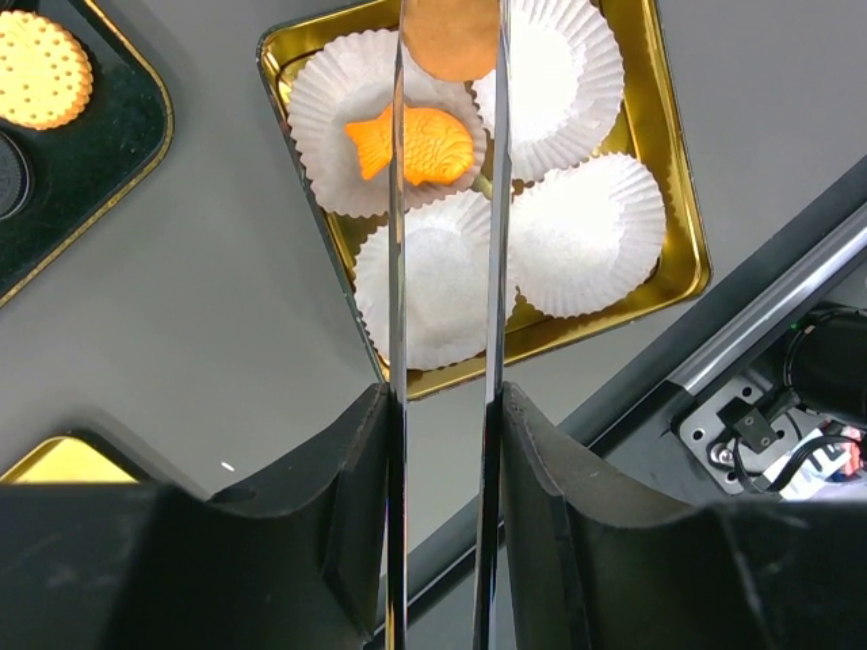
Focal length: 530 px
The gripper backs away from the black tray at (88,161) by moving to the right.
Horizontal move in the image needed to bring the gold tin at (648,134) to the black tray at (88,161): left.
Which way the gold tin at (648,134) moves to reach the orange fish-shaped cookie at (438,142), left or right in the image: left.
